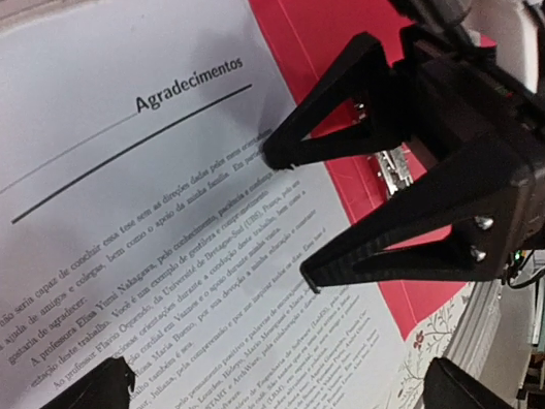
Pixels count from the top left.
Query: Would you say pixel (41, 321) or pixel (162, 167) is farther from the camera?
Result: Pixel (162, 167).
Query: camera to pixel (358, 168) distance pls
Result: 221 millimetres.
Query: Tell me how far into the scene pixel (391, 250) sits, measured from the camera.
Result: 122 millimetres.
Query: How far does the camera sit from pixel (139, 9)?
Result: 137 millimetres.
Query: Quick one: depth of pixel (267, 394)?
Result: 164 millimetres.
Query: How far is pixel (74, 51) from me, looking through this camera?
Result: 117 millimetres.
